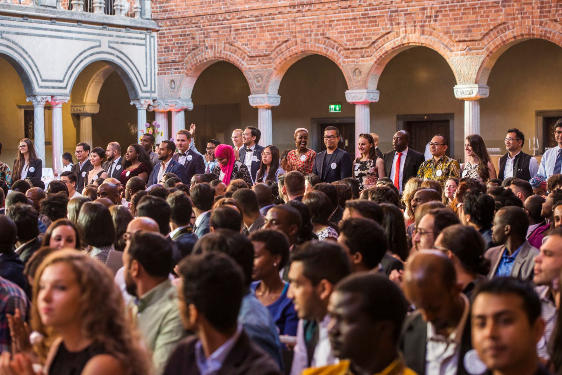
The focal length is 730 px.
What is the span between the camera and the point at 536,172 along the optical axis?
8328mm

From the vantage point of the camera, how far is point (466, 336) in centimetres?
254

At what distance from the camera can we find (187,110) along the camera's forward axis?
57.8 ft

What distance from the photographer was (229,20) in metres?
15.4

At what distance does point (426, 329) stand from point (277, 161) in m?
6.07

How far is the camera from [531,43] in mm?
15336

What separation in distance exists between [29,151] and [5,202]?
4.02 m

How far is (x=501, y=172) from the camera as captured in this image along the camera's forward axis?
8.59 m

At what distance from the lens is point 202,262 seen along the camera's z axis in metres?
2.43

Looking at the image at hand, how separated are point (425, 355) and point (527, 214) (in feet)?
8.34

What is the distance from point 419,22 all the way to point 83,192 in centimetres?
832

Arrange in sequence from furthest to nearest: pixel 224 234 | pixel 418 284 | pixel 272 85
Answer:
1. pixel 272 85
2. pixel 224 234
3. pixel 418 284

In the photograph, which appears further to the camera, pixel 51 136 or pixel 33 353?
pixel 51 136

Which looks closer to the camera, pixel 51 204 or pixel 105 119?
pixel 51 204

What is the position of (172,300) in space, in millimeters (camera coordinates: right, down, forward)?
(-448, 467, 3021)

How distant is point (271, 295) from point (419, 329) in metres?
0.96

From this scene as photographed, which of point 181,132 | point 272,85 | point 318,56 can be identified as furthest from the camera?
point 318,56

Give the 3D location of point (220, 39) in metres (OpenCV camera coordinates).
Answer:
(-1.29, -3.14, 15.53)

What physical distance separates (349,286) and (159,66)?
14.5 m

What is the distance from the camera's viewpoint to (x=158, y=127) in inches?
621

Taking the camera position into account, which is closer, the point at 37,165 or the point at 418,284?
the point at 418,284

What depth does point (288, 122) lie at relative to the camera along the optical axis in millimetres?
18562

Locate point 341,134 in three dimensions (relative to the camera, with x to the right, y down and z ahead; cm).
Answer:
(150, -130, 1805)
